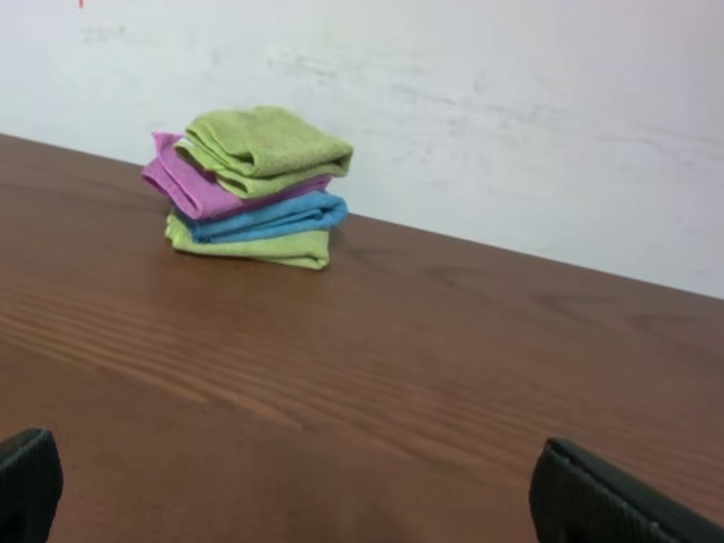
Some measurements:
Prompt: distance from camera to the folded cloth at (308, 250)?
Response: about 0.487 m

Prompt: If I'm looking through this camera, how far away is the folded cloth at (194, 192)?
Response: about 0.445 m

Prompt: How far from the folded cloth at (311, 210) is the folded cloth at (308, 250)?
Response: about 0.040 m

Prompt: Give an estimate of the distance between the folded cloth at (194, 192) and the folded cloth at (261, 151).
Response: about 0.070 m

